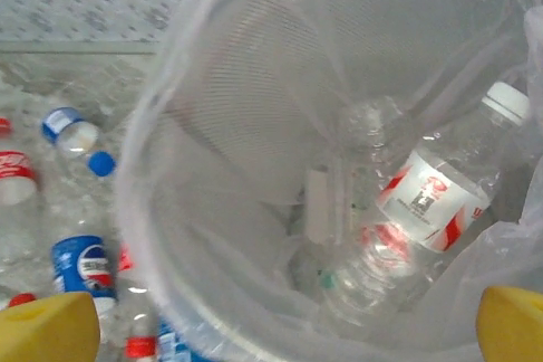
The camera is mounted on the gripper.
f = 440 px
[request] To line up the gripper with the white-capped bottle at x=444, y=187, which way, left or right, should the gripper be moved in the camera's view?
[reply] right
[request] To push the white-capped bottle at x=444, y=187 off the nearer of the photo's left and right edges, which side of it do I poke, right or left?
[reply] left
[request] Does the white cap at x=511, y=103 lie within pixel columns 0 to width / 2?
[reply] no
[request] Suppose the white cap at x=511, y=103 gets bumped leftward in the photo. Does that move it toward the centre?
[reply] yes
